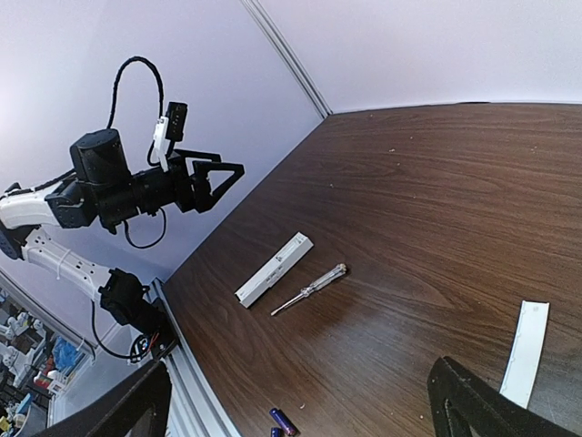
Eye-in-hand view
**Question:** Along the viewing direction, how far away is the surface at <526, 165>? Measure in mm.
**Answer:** About 354 mm.

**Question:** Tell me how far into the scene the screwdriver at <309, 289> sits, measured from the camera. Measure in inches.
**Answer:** About 17.0 in.

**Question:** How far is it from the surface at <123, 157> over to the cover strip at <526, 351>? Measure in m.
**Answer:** About 0.496 m.

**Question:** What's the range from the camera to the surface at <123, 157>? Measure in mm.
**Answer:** About 349 mm.

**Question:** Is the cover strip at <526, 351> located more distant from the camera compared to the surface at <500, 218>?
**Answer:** No.

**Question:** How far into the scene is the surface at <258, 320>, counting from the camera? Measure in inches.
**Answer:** About 17.7 in.

